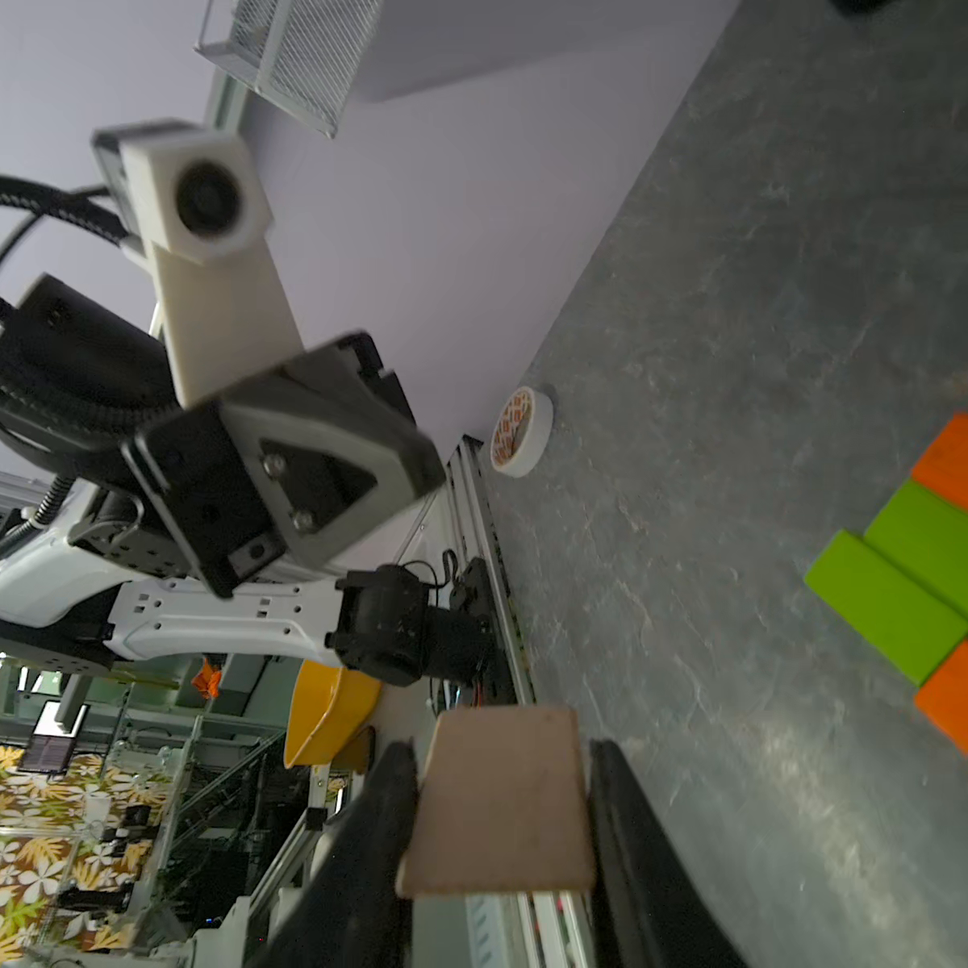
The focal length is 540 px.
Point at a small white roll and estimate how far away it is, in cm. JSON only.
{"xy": [520, 430], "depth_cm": 59.2}
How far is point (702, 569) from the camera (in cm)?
33.9
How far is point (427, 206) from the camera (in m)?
0.610
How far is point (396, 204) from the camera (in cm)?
60.6
